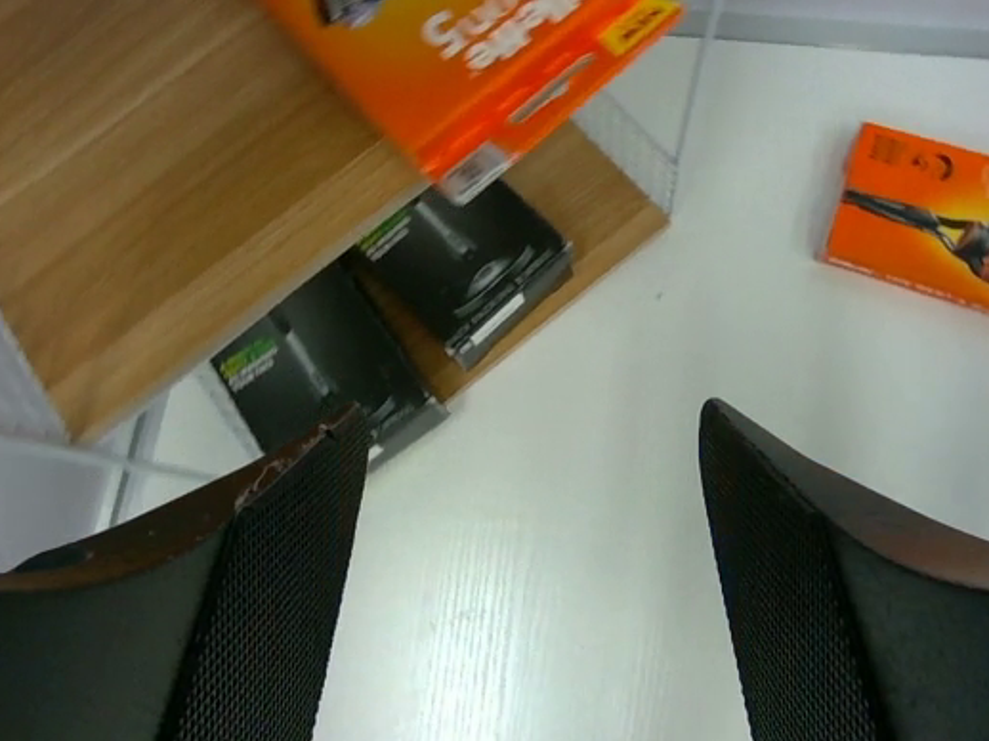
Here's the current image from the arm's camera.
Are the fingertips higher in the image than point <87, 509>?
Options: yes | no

yes

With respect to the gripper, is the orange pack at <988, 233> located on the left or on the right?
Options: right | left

right

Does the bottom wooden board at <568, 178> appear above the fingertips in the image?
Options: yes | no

yes

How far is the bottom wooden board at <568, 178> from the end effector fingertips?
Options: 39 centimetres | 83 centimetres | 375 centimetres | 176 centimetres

39 centimetres

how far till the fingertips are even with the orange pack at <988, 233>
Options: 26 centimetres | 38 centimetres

26 centimetres

